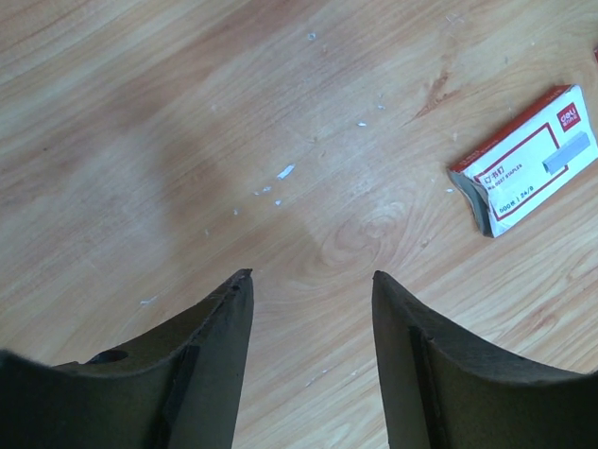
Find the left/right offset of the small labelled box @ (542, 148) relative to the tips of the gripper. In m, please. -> right: 0.105 m
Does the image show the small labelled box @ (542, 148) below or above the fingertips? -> above
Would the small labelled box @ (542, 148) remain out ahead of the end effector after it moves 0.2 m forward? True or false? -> false
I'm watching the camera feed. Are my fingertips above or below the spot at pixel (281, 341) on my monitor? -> above
